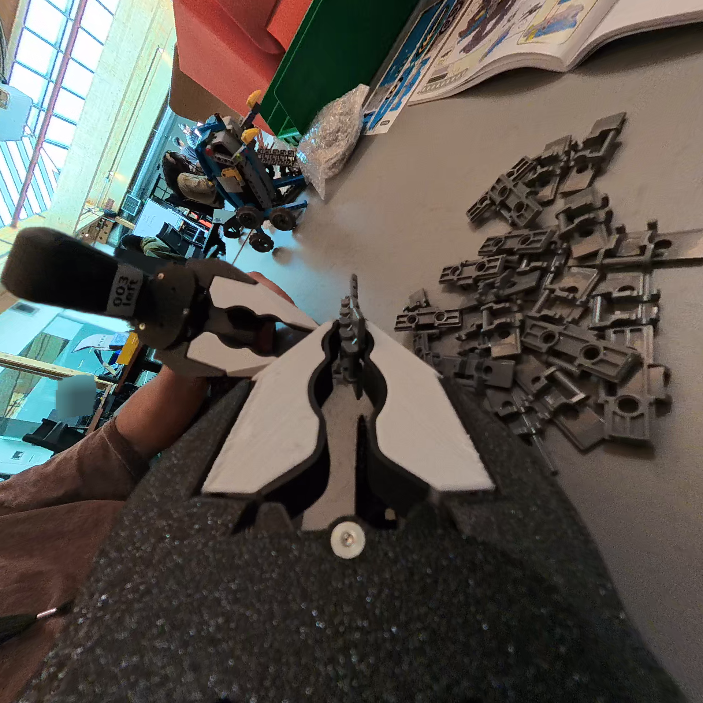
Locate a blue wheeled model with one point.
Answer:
(247,171)

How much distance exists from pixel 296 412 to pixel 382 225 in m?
0.221

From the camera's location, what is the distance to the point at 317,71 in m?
0.400

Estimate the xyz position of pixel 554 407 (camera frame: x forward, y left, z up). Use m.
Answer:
(0.103, -0.071, -0.020)

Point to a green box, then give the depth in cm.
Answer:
(323, 57), 39.5 cm

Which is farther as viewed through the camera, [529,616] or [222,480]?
[222,480]

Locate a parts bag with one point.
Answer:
[334,133]

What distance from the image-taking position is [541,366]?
116mm

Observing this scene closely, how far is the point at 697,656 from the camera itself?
0.070 meters

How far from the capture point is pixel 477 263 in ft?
0.501

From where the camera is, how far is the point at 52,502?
0.398m

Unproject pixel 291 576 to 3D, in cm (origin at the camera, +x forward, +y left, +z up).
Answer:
(4.7, 1.0, -3.6)

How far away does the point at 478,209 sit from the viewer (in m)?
0.170

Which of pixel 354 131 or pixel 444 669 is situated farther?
pixel 354 131

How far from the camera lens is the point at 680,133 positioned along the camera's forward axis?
11.4 centimetres

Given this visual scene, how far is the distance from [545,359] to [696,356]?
0.127 ft

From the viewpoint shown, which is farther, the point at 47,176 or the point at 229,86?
the point at 47,176

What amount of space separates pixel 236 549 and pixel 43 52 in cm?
705.7

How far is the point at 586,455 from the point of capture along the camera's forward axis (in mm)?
99

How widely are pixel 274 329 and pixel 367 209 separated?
0.151m
